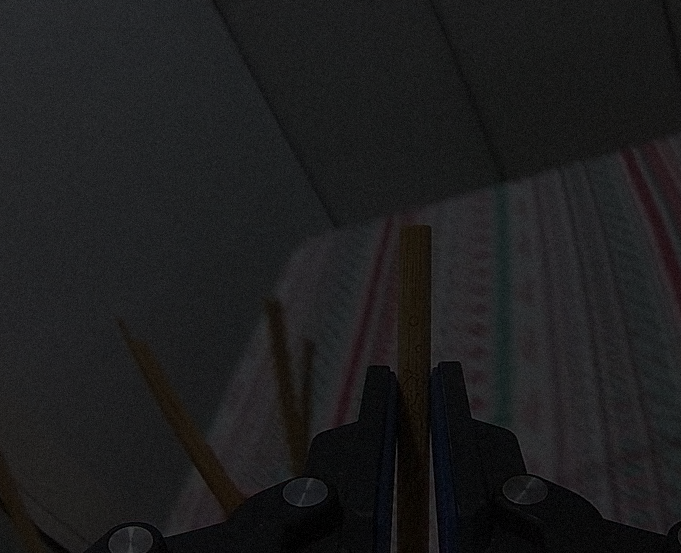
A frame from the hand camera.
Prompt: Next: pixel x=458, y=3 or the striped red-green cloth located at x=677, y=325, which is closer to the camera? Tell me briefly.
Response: The nearer one is the striped red-green cloth located at x=677, y=325.

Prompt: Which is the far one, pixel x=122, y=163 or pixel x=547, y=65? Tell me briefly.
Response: Pixel x=547, y=65 is further away.

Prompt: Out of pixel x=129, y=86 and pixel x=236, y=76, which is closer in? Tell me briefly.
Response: Looks like pixel x=129, y=86.

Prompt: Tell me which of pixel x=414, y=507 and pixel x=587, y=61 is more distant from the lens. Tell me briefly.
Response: I think pixel x=587, y=61.

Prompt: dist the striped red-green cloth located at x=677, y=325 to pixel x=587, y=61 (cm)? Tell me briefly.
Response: It comes to 67.9 cm.

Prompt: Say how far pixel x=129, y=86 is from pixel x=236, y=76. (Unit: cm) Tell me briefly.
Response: Around 28.9 cm, point to point.

